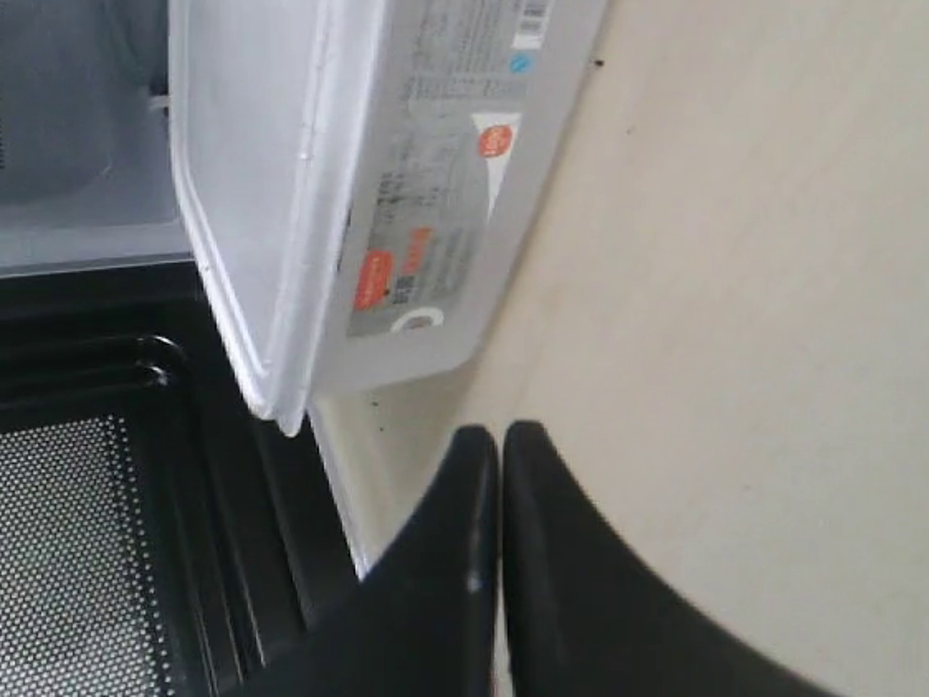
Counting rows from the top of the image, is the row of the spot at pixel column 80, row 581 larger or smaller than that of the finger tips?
Larger

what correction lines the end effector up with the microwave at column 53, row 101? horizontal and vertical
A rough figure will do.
Left by 23 cm and up by 1 cm

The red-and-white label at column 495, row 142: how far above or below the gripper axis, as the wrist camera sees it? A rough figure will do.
Up by 4 cm

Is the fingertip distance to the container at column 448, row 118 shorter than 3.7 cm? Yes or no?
No

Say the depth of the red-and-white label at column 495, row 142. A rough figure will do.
18 cm

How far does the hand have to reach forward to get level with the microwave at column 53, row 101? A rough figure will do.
33 cm

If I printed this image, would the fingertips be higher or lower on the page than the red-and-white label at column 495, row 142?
Lower

